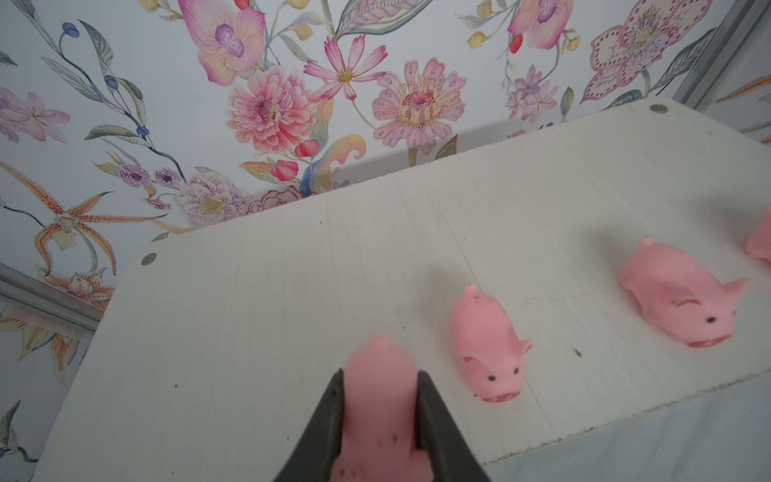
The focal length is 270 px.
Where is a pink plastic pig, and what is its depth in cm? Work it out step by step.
Pixel: (686, 302)
Endpoints: (665, 330), (696, 260)
Size in the image = sqrt((696 - 665)^2 + (330 - 260)^2) = 77 px
True size: about 3.5 cm
Depth = focal length * true size / size in the image = 270 * 3.5 / 77 = 12.3 cm
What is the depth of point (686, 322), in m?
0.124
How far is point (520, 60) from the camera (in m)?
0.402
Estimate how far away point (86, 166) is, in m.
0.369
